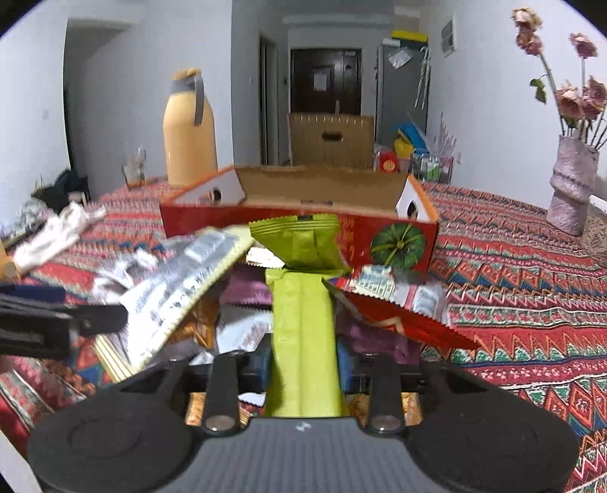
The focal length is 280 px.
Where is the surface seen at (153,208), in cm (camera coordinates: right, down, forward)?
(-31.2, -13.5, 51.5)

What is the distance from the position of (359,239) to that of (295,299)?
159 mm

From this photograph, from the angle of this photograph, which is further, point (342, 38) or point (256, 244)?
point (342, 38)

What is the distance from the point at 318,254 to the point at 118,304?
12.8 centimetres

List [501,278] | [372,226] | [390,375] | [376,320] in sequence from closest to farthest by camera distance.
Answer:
[390,375] → [376,320] → [372,226] → [501,278]

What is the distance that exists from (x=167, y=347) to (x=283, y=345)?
0.371 feet

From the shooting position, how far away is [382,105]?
8.331ft

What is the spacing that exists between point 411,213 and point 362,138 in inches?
37.28

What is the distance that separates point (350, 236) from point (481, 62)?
172.4 centimetres

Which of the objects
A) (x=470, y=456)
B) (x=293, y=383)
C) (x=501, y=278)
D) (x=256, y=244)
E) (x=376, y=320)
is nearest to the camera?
(x=470, y=456)

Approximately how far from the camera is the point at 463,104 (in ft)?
4.757

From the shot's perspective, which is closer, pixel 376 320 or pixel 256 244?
pixel 376 320

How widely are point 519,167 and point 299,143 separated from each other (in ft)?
3.229

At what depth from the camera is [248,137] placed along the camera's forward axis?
3.001 m

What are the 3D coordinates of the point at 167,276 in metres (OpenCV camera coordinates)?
(-0.112, 0.002, 0.212)

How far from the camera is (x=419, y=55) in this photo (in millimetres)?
2128

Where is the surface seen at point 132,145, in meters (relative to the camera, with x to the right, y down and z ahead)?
(-2.129, -1.589, 2.745)

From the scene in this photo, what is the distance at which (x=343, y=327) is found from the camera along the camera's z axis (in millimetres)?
199

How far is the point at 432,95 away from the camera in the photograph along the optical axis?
2.207m

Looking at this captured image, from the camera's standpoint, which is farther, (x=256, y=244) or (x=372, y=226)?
(x=372, y=226)

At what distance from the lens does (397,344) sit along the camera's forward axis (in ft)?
0.621

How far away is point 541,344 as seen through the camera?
196 mm

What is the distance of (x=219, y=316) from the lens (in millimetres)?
214
